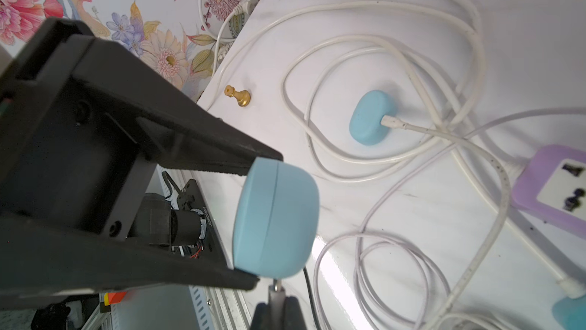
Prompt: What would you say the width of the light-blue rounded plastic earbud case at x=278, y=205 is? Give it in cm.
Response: ~2.5 centimeters

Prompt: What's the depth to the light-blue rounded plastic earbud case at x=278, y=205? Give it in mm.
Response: ~74 millimeters

